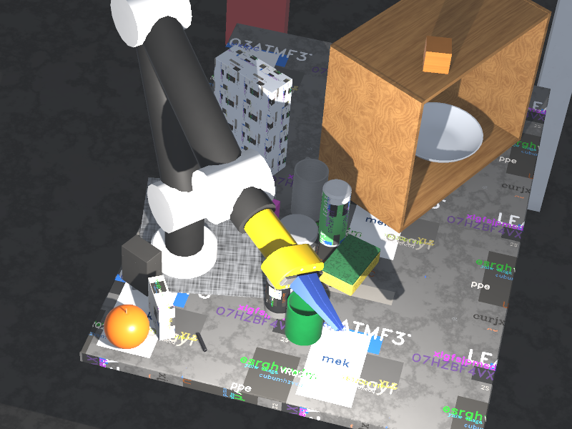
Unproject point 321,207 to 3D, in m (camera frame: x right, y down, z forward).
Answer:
(0.065, -0.013, 2.564)

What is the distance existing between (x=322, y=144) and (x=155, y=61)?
1.711ft

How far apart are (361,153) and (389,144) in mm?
87

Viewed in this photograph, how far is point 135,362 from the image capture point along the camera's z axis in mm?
2393

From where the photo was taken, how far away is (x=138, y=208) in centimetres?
382.1

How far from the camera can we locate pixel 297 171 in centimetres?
262.3

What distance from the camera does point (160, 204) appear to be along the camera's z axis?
2.438m

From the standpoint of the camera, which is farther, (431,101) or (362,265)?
(431,101)

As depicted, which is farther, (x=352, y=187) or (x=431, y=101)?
(x=431, y=101)

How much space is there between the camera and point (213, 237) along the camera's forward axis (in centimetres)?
256.2

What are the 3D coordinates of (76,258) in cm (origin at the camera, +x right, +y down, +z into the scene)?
(-55.6, 11.6, 367.6)

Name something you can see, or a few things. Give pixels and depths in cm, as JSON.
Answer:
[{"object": "can", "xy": [334, 212], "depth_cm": 254.4}, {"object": "block", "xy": [437, 54], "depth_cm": 245.2}]

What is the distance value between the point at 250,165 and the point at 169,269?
0.386 meters

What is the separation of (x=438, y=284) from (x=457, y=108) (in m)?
0.462

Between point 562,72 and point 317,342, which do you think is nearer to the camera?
point 317,342

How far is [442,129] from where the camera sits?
2.853m

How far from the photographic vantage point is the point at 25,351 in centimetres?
344.6

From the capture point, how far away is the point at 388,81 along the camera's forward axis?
245.5 centimetres
